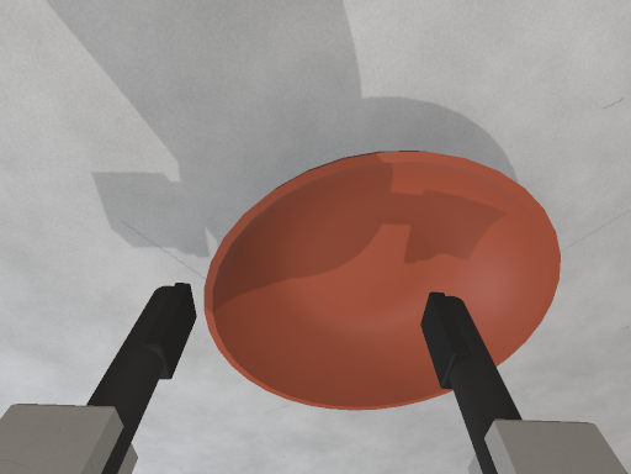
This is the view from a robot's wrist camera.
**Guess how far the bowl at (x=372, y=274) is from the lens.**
roughly 161mm

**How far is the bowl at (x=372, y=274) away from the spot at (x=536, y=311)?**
roughly 66mm

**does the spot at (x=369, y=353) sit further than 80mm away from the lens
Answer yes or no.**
yes

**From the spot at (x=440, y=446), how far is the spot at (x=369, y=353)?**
roughly 151mm

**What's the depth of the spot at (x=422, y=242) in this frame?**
roughly 152mm

